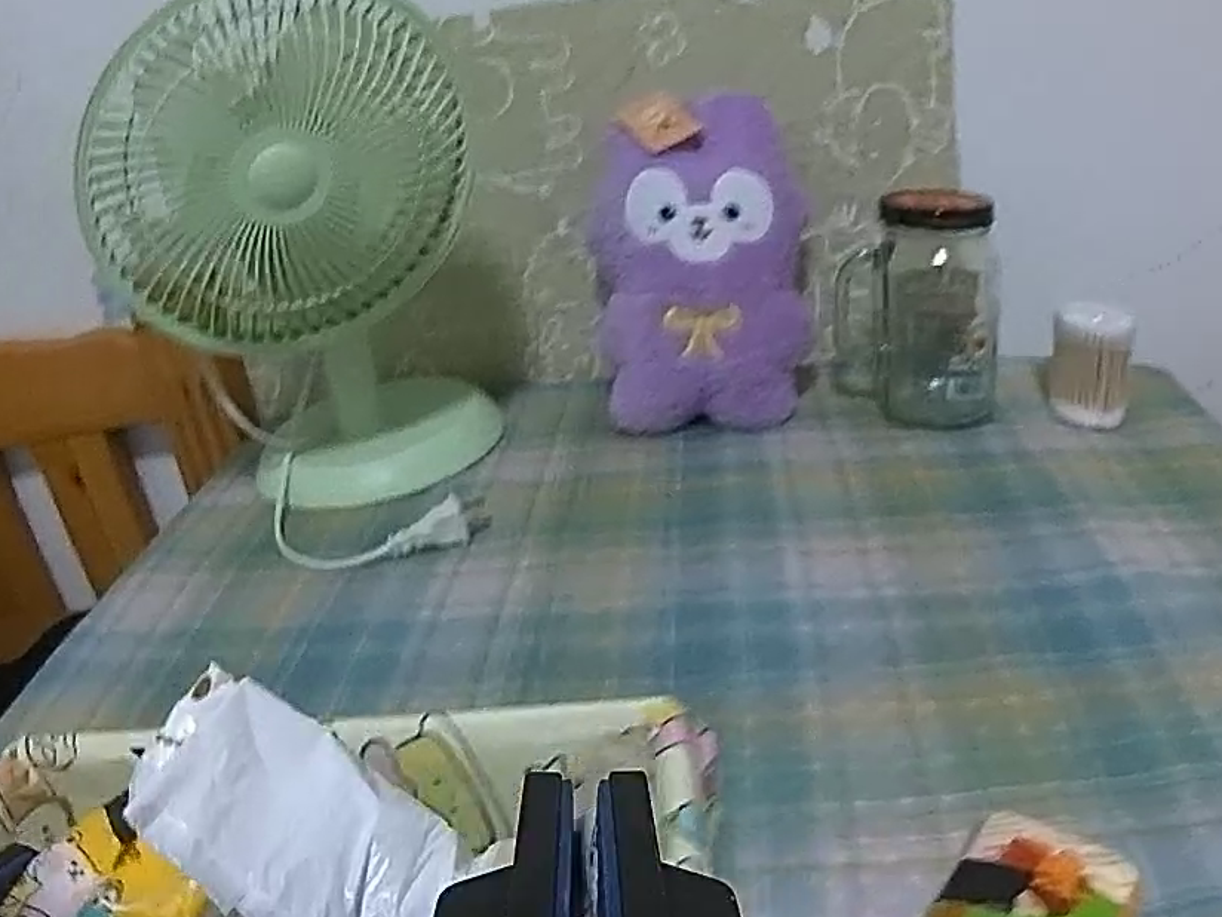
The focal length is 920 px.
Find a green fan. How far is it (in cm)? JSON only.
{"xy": [286, 247], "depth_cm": 42.8}
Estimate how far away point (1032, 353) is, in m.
0.611
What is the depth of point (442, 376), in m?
0.683
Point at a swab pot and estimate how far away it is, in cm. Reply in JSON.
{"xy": [1089, 365], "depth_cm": 49.4}
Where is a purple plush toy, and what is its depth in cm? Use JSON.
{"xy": [700, 293], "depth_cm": 52.5}
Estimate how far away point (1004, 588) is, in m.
0.387
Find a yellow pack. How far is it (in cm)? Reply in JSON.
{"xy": [97, 914], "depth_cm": 13.4}
